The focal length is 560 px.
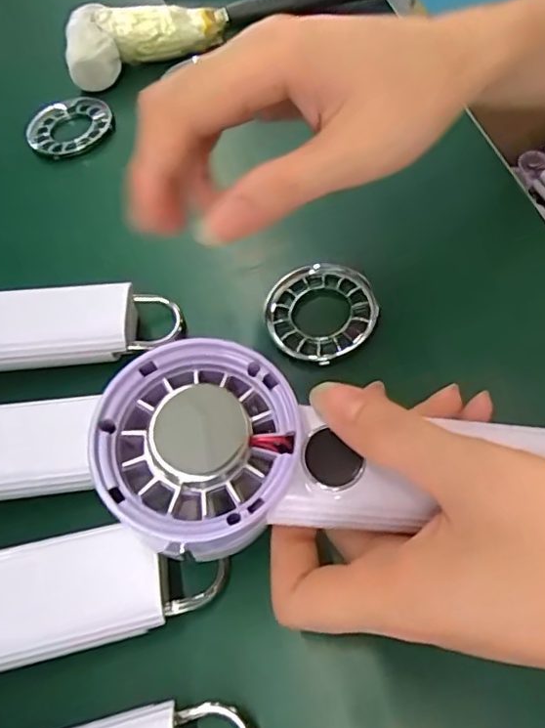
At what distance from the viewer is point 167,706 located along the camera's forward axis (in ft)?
0.70

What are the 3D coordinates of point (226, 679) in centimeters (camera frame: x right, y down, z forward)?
(-1.5, 11.9, 23.4)

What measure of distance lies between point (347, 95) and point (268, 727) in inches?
9.08

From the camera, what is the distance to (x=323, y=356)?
0.905ft

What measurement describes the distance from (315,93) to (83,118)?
27.9cm

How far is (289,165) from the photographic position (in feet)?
0.64

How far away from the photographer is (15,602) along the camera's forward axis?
23.1 cm

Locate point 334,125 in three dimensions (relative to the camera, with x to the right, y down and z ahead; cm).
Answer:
(2.3, -8.6, 19.2)

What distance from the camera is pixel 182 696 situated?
9.26 inches

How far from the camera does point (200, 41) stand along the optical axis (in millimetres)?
416

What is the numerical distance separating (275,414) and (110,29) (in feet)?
1.16

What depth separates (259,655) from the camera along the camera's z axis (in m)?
0.24

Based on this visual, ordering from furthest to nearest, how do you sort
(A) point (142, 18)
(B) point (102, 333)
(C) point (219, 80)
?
(A) point (142, 18) → (B) point (102, 333) → (C) point (219, 80)

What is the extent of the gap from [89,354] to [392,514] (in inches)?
6.70

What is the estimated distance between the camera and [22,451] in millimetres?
261

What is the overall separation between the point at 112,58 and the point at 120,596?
14.00 inches

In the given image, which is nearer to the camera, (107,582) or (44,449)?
(107,582)

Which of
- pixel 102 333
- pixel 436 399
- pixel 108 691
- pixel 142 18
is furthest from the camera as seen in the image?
pixel 142 18

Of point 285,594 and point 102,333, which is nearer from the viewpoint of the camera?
point 285,594

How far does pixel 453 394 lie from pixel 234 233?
0.341 feet

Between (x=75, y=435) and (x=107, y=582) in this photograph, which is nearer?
(x=107, y=582)

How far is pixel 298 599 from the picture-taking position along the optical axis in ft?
0.63

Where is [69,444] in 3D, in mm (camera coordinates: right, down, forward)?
(-85, 32, 263)
